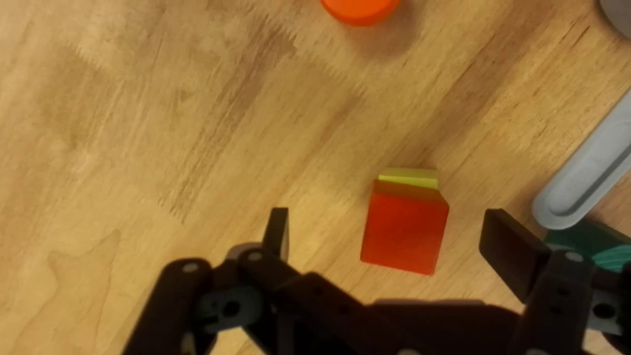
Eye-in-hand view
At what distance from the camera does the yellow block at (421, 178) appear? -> 18 centimetres
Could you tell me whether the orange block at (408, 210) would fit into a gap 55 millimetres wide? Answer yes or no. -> yes
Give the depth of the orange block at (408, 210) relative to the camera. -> 16 centimetres
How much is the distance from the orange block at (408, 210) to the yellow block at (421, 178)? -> 3 centimetres
